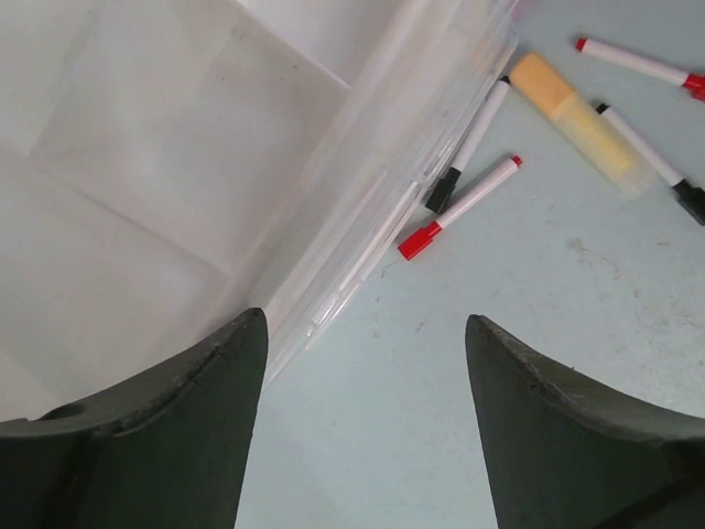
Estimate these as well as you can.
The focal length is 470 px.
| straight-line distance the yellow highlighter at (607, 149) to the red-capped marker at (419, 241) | 0.14 m. |
